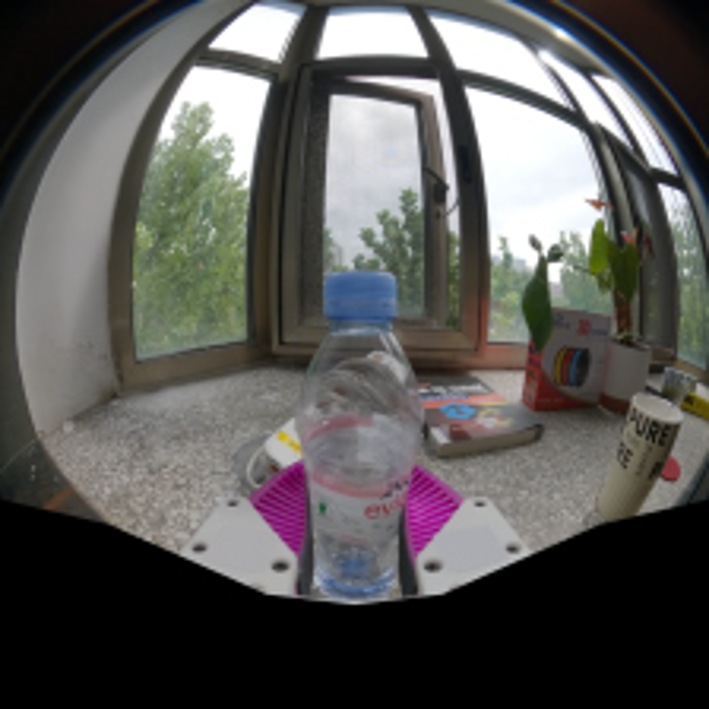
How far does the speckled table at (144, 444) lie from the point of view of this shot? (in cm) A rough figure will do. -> 32 centimetres
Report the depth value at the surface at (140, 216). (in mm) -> 451 millimetres
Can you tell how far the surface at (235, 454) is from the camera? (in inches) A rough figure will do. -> 13 inches
